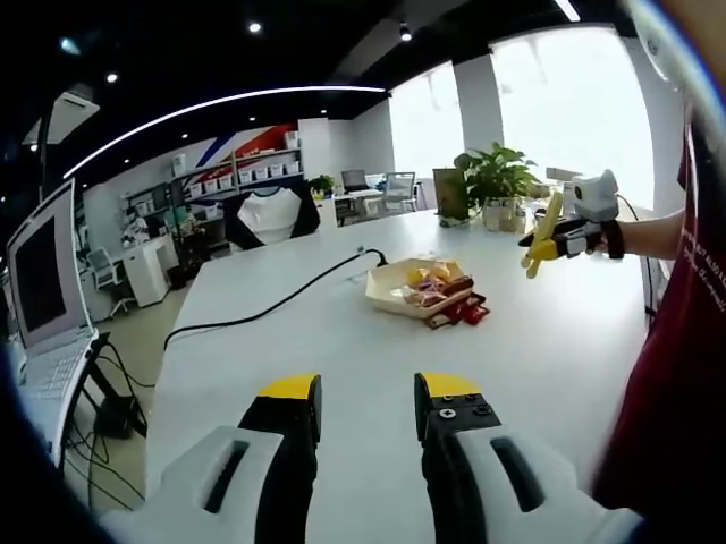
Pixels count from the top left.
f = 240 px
Is the camera more than 5 metres away from the spot at pixel (176, 270)?
(A) Yes (B) No
B
What is the depth value of the spot at pixel (224, 168)?
(A) 5.43 metres (B) 7.73 metres (C) 3.82 metres
C
Give me the direct distance from the spot at pixel (224, 168) to the spot at pixel (167, 275).
(A) 1.43 metres (B) 2.50 metres
B
Who's closer to the camera, the spot at pixel (497, 214) or the spot at pixel (167, 275)?
(A) the spot at pixel (497, 214) (B) the spot at pixel (167, 275)
A
Check whether the distance from the camera to the spot at pixel (259, 167) exceeds 8 metres.
(A) Yes (B) No
B
